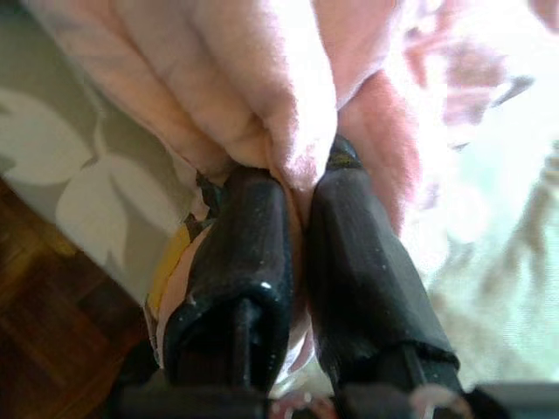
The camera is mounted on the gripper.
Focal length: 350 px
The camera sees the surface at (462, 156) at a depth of 0.112 m.
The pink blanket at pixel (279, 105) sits 0.066 m from the camera.
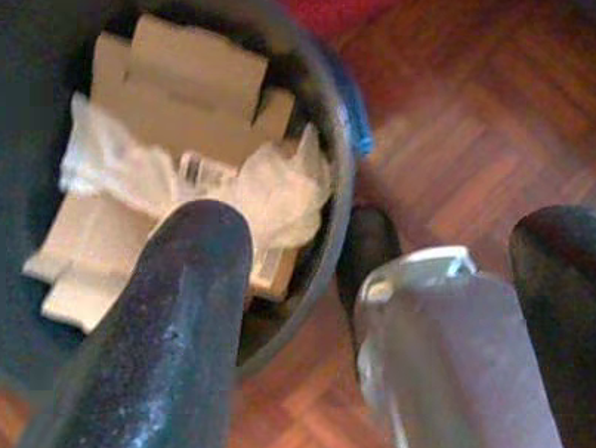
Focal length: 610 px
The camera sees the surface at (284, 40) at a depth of 0.400 m.
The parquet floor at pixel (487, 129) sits 0.617 m from the camera.
